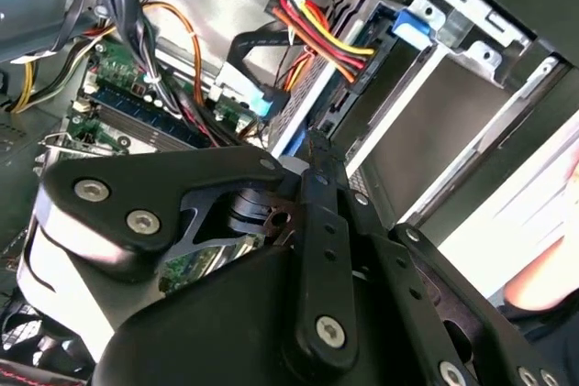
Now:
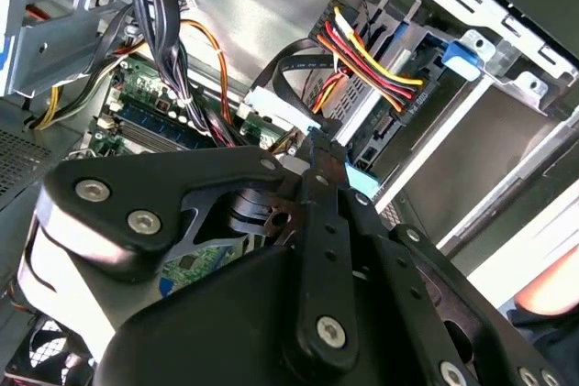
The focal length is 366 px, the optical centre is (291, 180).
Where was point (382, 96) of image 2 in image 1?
[336, 68]
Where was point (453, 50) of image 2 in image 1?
[403, 19]
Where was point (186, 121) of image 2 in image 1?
[162, 105]
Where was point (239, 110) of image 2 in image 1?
[211, 92]
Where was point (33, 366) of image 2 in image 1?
[6, 349]
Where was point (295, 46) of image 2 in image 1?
[267, 27]
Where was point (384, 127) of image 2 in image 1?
[339, 100]
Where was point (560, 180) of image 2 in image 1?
[516, 153]
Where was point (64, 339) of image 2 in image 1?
[39, 323]
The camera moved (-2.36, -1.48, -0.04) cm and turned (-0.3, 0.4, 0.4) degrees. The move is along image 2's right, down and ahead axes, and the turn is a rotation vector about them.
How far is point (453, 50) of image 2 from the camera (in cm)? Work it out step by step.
Same point in image 1: (403, 19)
Lens distortion: small
Without the rotation = (403, 19) rotated by (0.3, -0.4, -0.4) degrees = (399, 16)
Parallax in x = 399 − 453 = -54 px
Pixels from centre = 399 − 291 = 108 px
Depth = (focal length × move right − pixels from centre × move ahead) / parallax = (366 × (-2.36) − 108 × (-0.04)) / (-54) = (-863.76 − (-4.32)) / (-54) = -859.44 / (-54) = 15.9 cm
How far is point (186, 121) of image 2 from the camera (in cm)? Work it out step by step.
Same point in image 1: (162, 105)
Lens distortion: small
Without the rotation = (162, 105) rotated by (0.3, -0.4, -0.4) degrees = (158, 104)
Parallax in x = 158 − 186 = -28 px
Pixels from centre = 158 − 291 = -133 px
Depth = (focal length × move right − pixels from centre × move ahead) / parallax = (366 × (-2.36) − (-133) × (-0.04)) / (-28) = (-863.76 − 5.32) / (-28) = -869.08 / (-28) = 31.0 cm
